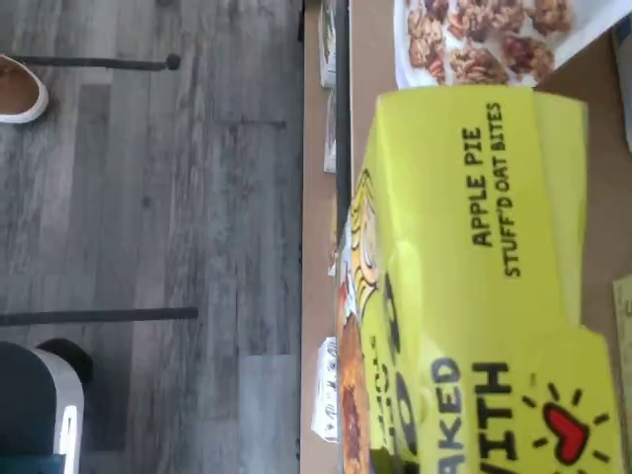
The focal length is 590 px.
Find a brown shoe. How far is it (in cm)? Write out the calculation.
Pixel: (23, 91)
Edge pixels: (24, 66), (24, 122)
Size in pixels = 122 - 66 = 56 px
Actual size ≈ 9.8 cm
Distance from the camera = focal length · actual size / size in pixels = 590 · 9.8 / 56 = 103.2 cm
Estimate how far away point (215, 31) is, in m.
1.141
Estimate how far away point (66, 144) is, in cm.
105.9
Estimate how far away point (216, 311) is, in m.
1.001
